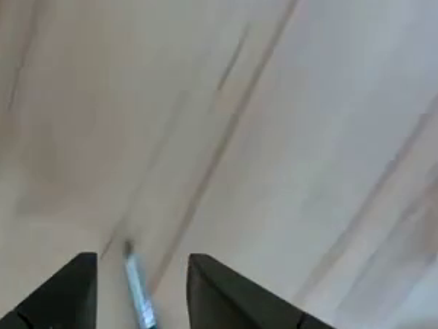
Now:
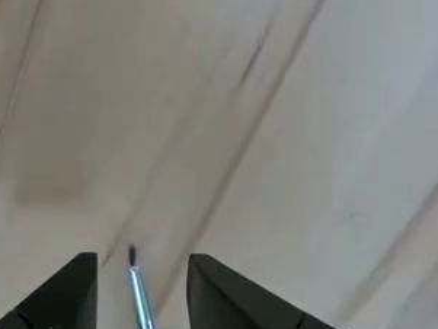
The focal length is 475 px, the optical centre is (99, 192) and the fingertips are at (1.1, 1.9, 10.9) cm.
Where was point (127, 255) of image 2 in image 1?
[123, 246]
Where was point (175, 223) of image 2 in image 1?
[165, 215]
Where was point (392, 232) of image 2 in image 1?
[354, 205]
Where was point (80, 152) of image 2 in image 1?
[77, 156]
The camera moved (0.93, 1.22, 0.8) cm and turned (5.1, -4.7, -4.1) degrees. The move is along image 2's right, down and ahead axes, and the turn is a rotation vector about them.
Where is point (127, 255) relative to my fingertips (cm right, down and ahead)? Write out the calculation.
Match in image 1: (123, 246)
Lens distortion: small
Corrected for the turn = (123, 246) rotated by (-5.1, 4.7, 4.1) degrees = (157, 293)
Parallax in y = 293 − 255 = 38 px
Pixels from centre = 293 − 192 = 101 px
Depth = (focal length × move down − pixels from centre × move ahead) / parallax = (475 × 1.22 − 101 × 0.8) / 38 = (579.5 − 80.8) / 38 = 498.7 / 38 = 13.1 cm
Right of the camera = (x − centre x) × depth / focal length = (127 − 99) × 13.1 / 475 = 0.8 cm
Down from the camera = (y − centre y) × depth / focal length = (255 − 192) × 13.1 / 475 = 1.7 cm
Offset = (right, down, depth) − fingertips = (0.8, 1.7, 13.1) − (1.1, 1.9, 10.9) = (-0.3, -0.2, 2.2) cm
Between the fingers? no
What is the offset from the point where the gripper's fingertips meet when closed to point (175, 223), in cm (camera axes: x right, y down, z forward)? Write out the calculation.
Match in image 1: (165, 215)
Lens distortion: small
Corrected for the turn = (165, 215) rotated by (-5.1, 4.7, 4.1) degrees = (203, 265)
Parallax in y = 265 − 223 = 42 px
Pixels from centre = 265 − 192 = 73 px
Depth = (focal length × move down − pixels from centre × move ahead) / parallax = (475 × 1.22 − 73 × 0.8) / 42 = (579.5 − 58.4) / 42 = 521.1 / 42 = 12.4 cm
Right of the camera = (x − centre x) × depth / focal length = (175 − 99) × 12.4 / 475 = 2.0 cm
Down from the camera = (y − centre y) × depth / focal length = (223 − 192) × 12.4 / 475 = 0.8 cm
Offset = (right, down, depth) − fingertips = (2.0, 0.8, 12.4) − (1.1, 1.9, 10.9) = (0.9, -1.1, 1.5) cm
Between the fingers? no
